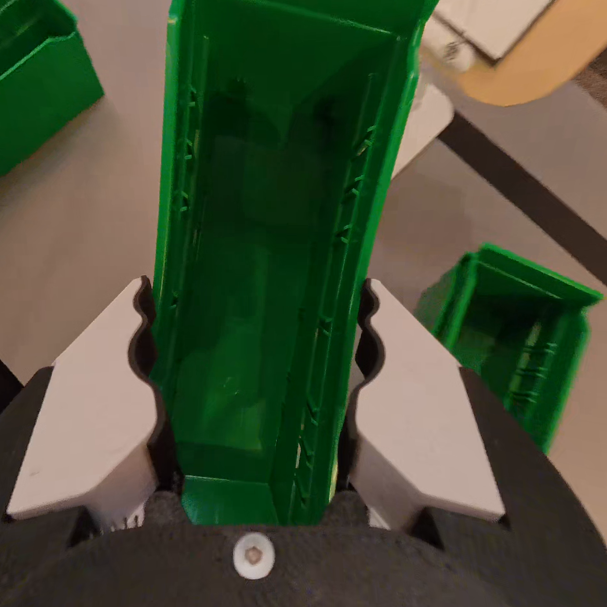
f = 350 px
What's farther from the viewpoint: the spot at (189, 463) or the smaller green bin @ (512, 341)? The smaller green bin @ (512, 341).
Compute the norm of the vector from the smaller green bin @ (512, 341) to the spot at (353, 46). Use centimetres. 33.3 cm.
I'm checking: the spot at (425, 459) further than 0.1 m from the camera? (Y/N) N.
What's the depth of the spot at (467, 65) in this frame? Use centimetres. 30.4 cm.
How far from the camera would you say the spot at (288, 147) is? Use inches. 8.2 in.
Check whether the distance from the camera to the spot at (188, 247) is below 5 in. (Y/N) N.
